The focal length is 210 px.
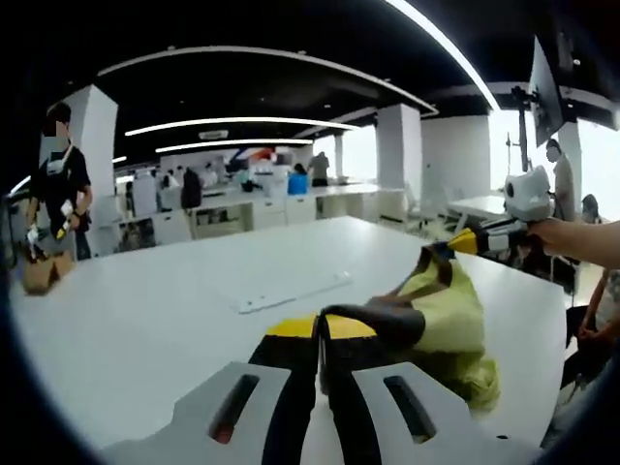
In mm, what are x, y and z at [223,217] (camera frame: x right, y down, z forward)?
(-2164, -249, 4328)

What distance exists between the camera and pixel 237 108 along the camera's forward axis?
384.5 centimetres

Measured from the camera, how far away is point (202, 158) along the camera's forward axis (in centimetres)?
522.8

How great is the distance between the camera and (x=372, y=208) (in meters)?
3.090

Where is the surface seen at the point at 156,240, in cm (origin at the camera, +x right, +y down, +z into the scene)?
(-164.6, 12.5, 161.1)

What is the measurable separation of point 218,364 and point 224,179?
603.0 centimetres

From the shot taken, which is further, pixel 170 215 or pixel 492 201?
pixel 492 201

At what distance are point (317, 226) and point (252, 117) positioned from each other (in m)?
4.494

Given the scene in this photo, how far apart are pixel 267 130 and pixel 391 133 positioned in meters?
3.827

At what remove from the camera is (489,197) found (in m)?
2.873

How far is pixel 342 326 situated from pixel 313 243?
0.692 meters

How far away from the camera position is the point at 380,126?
164.15 inches

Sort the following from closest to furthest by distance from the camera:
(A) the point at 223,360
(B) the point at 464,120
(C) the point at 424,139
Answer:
(A) the point at 223,360
(B) the point at 464,120
(C) the point at 424,139

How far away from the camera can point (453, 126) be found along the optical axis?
3592 mm

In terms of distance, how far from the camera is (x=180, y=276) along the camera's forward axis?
506 mm

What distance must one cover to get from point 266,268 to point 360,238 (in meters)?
0.418

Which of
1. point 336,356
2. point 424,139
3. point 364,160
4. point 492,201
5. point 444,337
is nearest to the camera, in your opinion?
point 336,356

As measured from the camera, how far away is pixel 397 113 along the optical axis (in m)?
3.665

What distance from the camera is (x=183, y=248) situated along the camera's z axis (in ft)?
2.417

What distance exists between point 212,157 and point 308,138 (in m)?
3.000

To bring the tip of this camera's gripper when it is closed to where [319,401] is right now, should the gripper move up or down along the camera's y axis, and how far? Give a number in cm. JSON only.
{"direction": "down", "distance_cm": 16.8}

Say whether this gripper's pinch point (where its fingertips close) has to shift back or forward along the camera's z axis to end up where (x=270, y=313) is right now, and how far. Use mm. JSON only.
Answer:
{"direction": "forward", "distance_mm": 258}

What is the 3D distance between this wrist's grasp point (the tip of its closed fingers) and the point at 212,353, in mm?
271

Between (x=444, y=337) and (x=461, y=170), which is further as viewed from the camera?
(x=461, y=170)

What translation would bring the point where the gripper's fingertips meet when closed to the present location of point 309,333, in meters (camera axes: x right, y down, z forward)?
(-0.002, 0.000, -0.034)

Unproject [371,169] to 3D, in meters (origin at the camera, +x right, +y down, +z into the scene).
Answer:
(1.411, -1.580, 5.197)

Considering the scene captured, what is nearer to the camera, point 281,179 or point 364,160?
point 281,179
